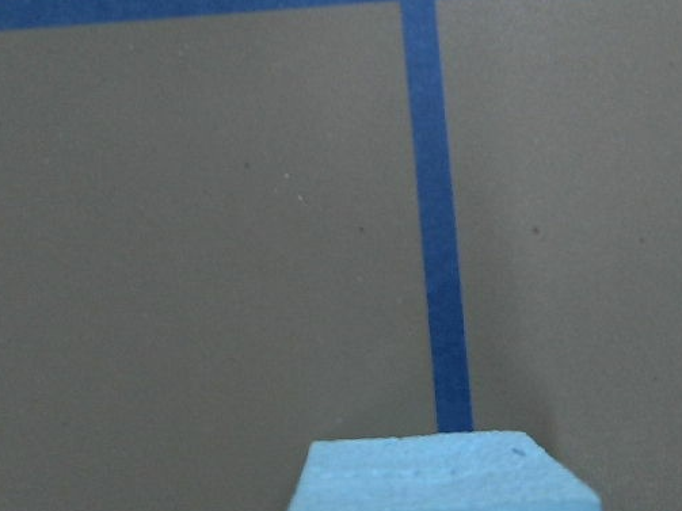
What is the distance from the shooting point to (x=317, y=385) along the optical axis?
0.575 feet

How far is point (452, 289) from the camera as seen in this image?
175 mm

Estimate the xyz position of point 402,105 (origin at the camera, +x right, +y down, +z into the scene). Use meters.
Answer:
(0.017, -0.043, 0.177)

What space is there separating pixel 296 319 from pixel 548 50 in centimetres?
10.5

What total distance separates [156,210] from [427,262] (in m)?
0.08

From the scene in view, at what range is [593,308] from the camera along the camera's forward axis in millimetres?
173

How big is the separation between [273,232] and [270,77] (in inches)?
1.73

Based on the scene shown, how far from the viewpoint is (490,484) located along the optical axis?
12.1cm

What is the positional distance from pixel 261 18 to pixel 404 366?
107 millimetres

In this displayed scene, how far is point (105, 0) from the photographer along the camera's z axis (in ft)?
0.59

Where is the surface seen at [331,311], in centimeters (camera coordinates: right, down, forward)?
(-0.3, 1.6, 17.6)

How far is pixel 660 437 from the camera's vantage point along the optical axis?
0.17m

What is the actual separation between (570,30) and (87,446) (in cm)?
17.9

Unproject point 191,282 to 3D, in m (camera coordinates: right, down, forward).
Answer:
(-0.042, 0.008, 0.177)

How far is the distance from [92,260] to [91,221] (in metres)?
0.01

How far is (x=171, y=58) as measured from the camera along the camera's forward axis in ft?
0.59

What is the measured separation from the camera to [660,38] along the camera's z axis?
0.573 ft

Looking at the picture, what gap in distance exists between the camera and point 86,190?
179mm
